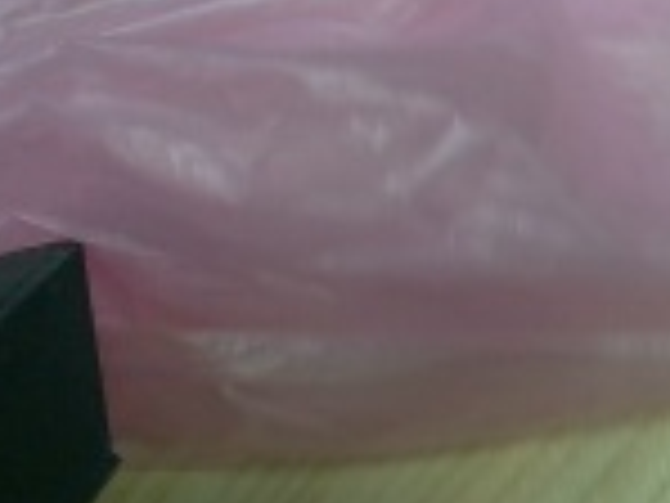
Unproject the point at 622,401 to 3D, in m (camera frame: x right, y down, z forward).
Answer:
(0.030, 0.016, 0.098)

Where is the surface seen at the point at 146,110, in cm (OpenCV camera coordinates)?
(-2.2, -1.7, 11.9)

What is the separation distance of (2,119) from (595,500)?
7.8 cm

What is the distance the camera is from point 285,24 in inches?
4.95

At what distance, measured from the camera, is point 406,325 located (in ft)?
0.342

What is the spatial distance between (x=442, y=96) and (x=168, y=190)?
34mm

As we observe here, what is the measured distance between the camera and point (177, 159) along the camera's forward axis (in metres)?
0.110

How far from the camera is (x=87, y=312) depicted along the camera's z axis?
8.9 cm

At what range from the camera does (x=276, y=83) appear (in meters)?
0.120

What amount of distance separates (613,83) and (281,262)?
45 millimetres

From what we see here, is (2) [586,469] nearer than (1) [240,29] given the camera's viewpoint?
Yes

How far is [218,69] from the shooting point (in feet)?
0.402

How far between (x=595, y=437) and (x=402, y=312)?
0.080 feet

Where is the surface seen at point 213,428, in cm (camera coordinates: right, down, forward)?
(-1.2, 1.8, 10.2)

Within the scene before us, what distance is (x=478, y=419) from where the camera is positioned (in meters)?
0.099

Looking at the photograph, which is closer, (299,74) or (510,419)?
(510,419)

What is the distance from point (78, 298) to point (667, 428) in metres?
0.058

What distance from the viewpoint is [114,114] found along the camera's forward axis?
0.380 ft

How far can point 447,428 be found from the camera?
0.325 ft
